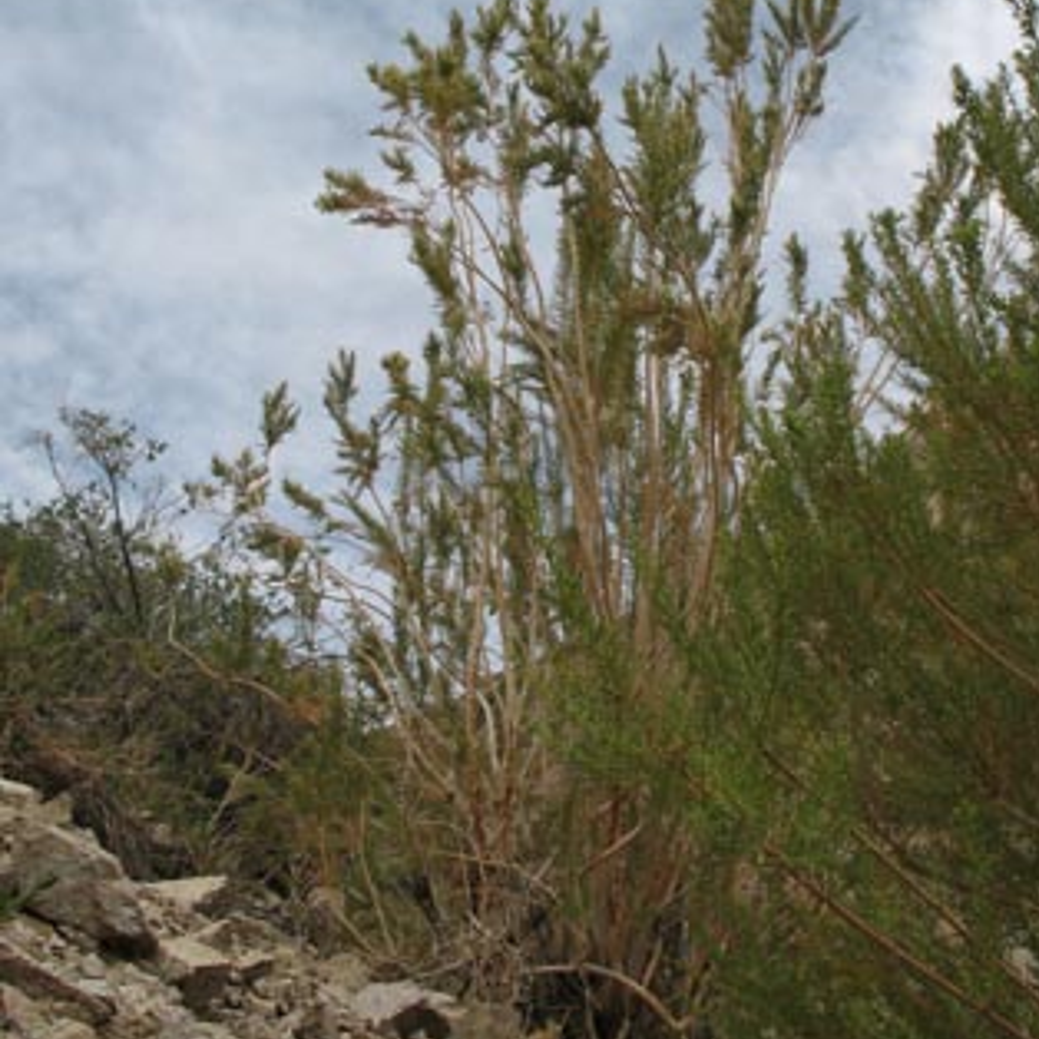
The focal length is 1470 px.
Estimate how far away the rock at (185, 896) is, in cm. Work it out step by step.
Edge pixels: (142, 892), (230, 885)
True size ≈ 31.6 cm
Apparent size = √((230 − 142)² + (892 − 885)²) = 88 px
Depth = focal length × true size / apparent size = 1470 × 31.6 / 88 = 527.9 cm
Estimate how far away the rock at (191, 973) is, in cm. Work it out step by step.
Edge pixels: (196, 938), (196, 1010)
True size ≈ 20.8 cm
Apparent size = 1010 − 938 = 72 px
Depth = focal length × true size / apparent size = 1470 × 20.8 / 72 = 424.7 cm
